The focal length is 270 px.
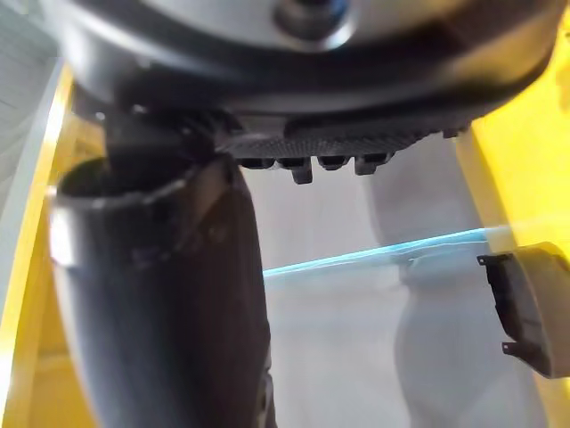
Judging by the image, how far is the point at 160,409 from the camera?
2.09 inches

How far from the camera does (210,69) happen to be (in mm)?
54

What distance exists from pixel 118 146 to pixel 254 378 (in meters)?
0.06

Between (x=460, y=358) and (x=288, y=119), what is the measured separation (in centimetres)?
20.2

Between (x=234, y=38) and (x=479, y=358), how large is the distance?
22.2 centimetres

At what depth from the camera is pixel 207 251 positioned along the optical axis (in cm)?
5.8

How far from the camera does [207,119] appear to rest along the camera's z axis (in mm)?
64

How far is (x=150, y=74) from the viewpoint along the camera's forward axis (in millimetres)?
55

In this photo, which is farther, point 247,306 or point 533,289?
point 533,289

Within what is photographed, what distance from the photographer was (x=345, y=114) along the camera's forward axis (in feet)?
0.21

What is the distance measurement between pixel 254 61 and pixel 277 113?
0.01m

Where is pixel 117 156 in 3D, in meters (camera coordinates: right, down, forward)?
(-0.036, -0.013, 0.055)

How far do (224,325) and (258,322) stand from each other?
1.8cm

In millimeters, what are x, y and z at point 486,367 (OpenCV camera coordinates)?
(126, 94, 174)

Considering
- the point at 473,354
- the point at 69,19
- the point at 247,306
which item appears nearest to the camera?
the point at 69,19

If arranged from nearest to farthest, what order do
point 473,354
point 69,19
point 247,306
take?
point 69,19 → point 247,306 → point 473,354

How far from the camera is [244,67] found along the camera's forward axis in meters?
0.05

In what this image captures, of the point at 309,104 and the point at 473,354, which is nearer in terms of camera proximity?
the point at 309,104

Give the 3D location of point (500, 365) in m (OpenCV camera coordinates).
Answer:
(0.132, 0.090, 0.170)

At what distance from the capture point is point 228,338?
2.40 inches

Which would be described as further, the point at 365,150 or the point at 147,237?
the point at 365,150

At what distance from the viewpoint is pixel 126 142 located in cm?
5.7

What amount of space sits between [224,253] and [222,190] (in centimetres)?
1.5
